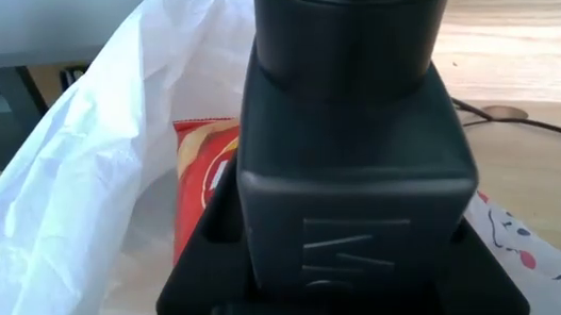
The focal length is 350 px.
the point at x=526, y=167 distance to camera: 28.1 centimetres
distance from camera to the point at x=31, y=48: 40.6 centimetres
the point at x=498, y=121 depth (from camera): 35.5 centimetres
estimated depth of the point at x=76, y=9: 38.0 centimetres
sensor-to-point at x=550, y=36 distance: 34.7 centimetres
